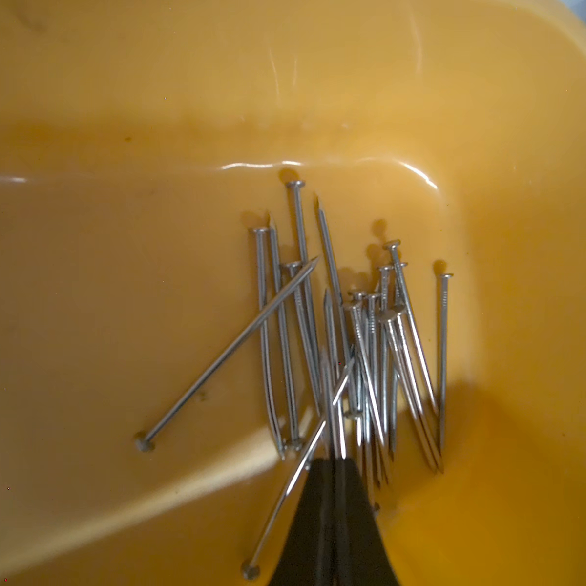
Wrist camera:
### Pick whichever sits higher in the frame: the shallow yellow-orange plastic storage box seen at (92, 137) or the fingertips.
the shallow yellow-orange plastic storage box seen at (92, 137)

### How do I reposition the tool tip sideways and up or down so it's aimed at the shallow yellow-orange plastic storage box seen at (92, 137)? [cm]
left by 6.3 cm / up by 8.2 cm

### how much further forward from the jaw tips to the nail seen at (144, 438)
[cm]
0.6 cm

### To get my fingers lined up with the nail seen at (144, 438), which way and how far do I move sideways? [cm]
left by 5.8 cm

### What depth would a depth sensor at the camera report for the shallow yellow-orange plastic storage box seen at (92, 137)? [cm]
8.3 cm

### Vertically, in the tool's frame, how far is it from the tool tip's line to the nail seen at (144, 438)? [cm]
up by 0.6 cm

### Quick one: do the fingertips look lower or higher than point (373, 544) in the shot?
higher

